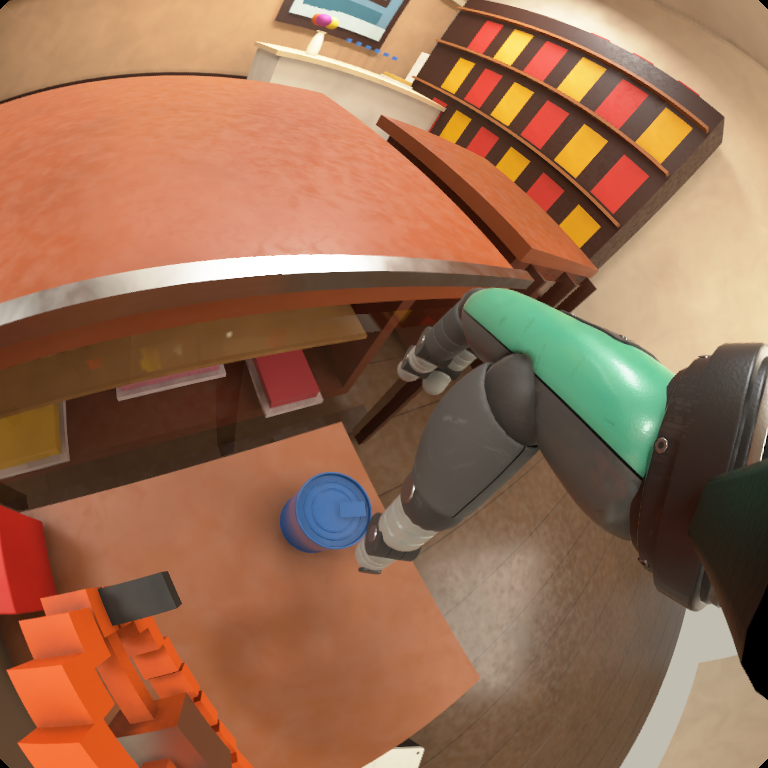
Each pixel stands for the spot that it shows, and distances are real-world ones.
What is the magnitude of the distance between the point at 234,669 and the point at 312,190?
69.9cm

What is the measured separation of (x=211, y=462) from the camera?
0.305 meters

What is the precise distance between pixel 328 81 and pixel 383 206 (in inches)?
105.36

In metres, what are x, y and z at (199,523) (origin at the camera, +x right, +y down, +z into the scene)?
(-0.185, 0.140, 0.267)

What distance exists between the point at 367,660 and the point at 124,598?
0.274 meters

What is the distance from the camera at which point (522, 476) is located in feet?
5.558

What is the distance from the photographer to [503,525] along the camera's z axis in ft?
4.790

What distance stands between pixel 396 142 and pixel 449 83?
2.307 meters

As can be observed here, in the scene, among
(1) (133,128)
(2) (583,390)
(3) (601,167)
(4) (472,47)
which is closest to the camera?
(2) (583,390)

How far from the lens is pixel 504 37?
5.556 feet

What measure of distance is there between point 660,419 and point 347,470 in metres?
0.351

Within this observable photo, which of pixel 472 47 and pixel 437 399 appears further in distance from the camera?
pixel 472 47

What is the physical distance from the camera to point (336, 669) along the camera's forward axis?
0.792ft

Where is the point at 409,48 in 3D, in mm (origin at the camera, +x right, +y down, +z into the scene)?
(352, -4630, 2726)

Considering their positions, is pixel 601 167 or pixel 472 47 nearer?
pixel 601 167

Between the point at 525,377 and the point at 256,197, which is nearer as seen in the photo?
the point at 525,377

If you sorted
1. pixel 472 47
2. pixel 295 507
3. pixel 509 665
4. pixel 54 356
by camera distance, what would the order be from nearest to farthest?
pixel 295 507 < pixel 54 356 < pixel 509 665 < pixel 472 47

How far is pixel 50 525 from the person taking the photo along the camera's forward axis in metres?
0.177

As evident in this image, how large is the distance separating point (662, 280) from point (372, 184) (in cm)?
277.5

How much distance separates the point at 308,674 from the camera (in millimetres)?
228

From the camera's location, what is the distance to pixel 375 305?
3.371 feet

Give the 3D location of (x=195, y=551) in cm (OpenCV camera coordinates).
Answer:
(-18.5, 16.5, 25.1)

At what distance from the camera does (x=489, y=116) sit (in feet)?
7.336
